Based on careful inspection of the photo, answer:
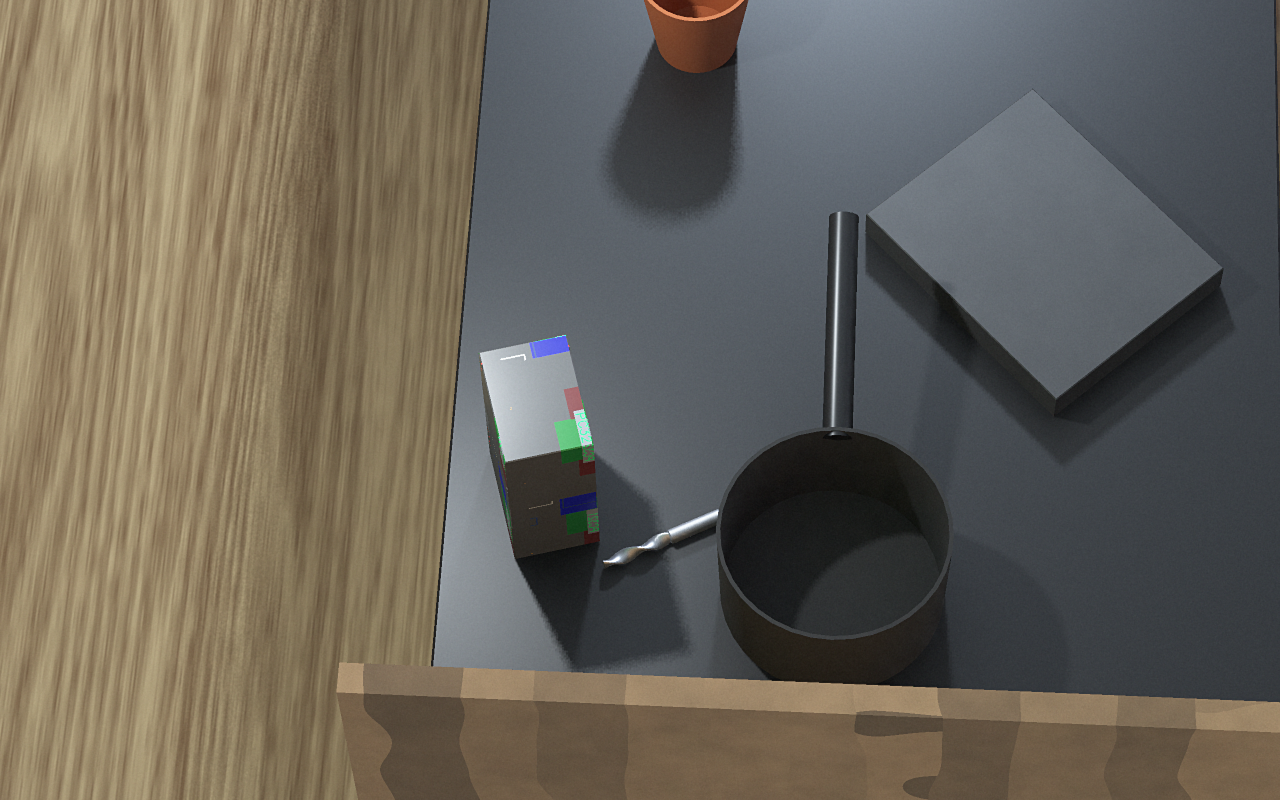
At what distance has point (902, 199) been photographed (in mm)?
3236

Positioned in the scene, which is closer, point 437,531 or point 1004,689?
point 1004,689

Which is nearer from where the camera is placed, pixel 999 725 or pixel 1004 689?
pixel 999 725

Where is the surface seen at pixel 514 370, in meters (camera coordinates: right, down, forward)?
(-0.090, -0.021, 3.026)

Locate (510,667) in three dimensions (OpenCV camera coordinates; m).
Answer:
(-0.094, 0.195, 3.088)

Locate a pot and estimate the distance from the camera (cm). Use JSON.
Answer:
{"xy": [834, 530], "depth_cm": 313.0}

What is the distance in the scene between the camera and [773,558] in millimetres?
3121

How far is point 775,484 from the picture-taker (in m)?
3.114

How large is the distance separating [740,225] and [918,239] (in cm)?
14.1

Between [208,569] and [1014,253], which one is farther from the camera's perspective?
[208,569]

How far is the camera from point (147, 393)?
406.1cm

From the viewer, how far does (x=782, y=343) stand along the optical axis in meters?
3.210

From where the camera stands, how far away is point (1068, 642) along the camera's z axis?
3.088 metres

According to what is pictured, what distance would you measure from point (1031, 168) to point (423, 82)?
1.111 meters

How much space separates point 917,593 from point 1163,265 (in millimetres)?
326

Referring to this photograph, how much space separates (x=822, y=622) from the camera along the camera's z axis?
3095 millimetres

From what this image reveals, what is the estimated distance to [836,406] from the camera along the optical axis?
307.3cm

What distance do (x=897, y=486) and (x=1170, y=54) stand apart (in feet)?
1.511
